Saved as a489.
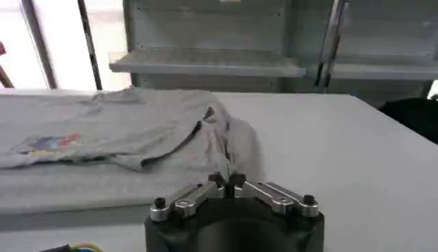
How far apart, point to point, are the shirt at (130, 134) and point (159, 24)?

approx. 1.146 meters

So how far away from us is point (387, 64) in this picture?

approx. 1.212 meters

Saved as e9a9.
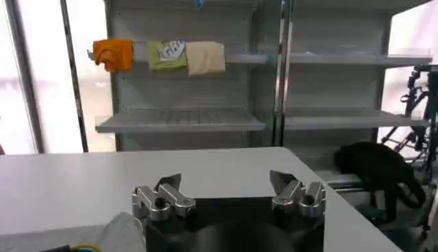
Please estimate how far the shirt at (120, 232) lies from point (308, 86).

approx. 1.553 meters

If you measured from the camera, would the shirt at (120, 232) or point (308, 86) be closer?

the shirt at (120, 232)

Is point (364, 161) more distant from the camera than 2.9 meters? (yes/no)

no

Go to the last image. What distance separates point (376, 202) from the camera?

approx. 1.261 meters

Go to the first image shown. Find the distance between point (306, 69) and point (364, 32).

approx. 0.605 meters

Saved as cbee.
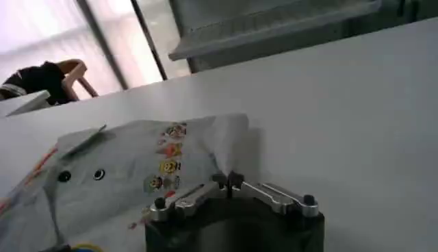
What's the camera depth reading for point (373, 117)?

approx. 0.254 meters

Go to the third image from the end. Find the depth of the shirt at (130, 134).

approx. 0.340 meters

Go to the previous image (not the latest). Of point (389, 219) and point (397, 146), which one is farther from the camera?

point (397, 146)

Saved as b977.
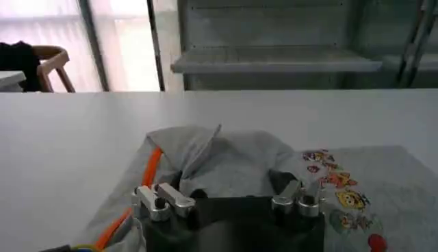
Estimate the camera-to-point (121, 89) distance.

approx. 1.729 meters

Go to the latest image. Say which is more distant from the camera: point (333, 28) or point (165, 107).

point (333, 28)

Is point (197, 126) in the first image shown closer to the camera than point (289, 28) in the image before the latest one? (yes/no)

yes

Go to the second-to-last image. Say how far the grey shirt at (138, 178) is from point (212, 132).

approx. 0.101 meters

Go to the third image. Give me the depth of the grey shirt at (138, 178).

approx. 0.257 meters

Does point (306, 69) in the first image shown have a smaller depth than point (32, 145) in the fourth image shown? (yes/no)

no

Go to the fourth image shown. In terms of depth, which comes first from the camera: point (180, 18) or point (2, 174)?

point (2, 174)

